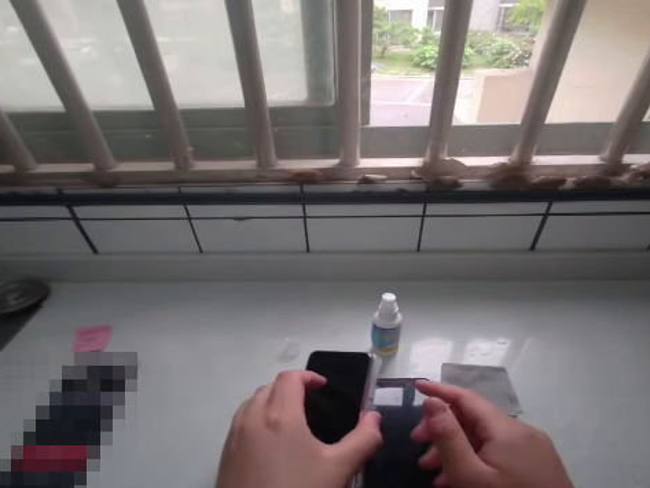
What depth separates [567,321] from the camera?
547mm

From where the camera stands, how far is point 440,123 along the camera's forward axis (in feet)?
1.568

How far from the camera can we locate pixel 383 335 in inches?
19.63

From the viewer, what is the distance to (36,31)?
41.1cm

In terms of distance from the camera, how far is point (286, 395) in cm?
34.8

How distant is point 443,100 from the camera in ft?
1.488

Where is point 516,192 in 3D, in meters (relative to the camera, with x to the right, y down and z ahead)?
(0.232, -0.084, 0.530)

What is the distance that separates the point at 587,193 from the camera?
526 millimetres

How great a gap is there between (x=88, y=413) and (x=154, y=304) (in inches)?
7.30

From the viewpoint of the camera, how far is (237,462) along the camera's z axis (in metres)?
0.311

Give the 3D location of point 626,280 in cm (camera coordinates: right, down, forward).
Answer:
(41.8, 6.6, 61.7)

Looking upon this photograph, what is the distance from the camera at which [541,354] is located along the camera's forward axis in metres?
0.504

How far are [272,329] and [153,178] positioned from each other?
0.290 metres

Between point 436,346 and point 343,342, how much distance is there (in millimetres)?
109

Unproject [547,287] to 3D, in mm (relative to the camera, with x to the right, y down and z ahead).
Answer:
(299, 77, 597)
